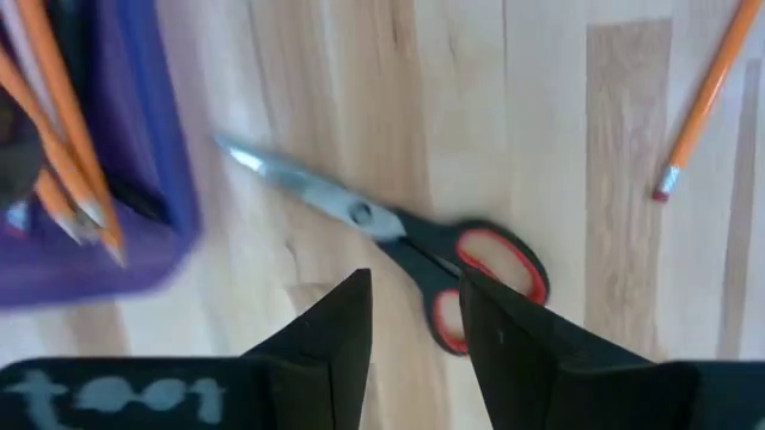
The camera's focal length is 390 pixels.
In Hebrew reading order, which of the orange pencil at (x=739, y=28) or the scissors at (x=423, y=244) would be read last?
the scissors
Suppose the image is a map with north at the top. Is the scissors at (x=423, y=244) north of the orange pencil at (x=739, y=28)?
no
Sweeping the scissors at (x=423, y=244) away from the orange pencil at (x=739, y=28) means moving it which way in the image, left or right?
left
